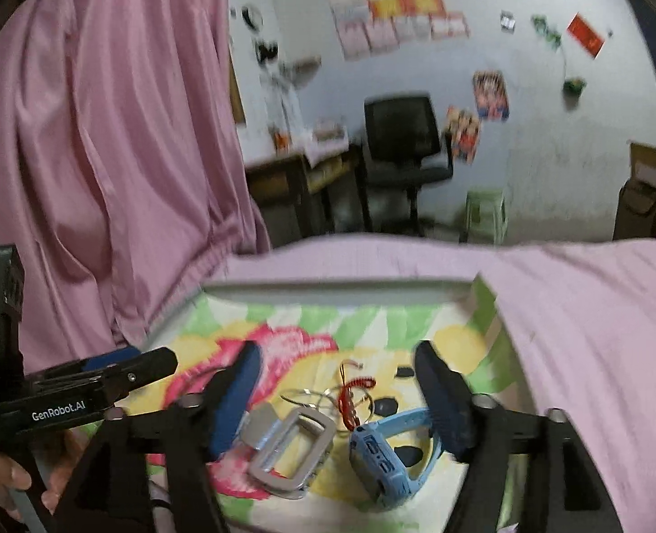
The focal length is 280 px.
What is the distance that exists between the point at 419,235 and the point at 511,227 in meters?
0.841

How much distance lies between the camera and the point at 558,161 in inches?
56.03

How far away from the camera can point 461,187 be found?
5.885 ft

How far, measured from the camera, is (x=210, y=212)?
832 millimetres

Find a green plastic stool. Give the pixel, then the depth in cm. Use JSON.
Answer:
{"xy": [486, 213], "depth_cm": 157.7}

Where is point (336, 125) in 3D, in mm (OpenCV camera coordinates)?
(50, -891, 1589)

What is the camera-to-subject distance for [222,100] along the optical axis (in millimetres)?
812

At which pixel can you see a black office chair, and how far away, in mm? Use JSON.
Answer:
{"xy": [400, 146], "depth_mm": 1600}

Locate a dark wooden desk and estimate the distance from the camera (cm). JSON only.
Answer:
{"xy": [296, 186], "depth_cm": 93.5}

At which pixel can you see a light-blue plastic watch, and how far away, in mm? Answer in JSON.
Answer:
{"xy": [387, 452], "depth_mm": 121}

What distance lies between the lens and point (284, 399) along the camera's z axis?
0.692ft

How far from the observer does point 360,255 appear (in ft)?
1.452

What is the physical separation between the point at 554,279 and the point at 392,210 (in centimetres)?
178.8

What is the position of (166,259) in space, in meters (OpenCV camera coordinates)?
(-0.442, -0.020, 0.668)

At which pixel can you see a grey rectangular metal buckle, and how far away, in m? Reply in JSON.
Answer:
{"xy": [292, 452], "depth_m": 0.163}

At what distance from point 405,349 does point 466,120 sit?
193.8 cm

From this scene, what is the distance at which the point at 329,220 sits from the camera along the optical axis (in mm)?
2099

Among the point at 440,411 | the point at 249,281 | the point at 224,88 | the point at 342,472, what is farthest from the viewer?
the point at 224,88

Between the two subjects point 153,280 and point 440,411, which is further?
point 153,280

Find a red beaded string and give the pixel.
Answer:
(346, 404)

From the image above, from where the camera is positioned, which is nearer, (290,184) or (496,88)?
(290,184)

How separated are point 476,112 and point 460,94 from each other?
0.562 feet

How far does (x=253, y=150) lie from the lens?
1.300 m
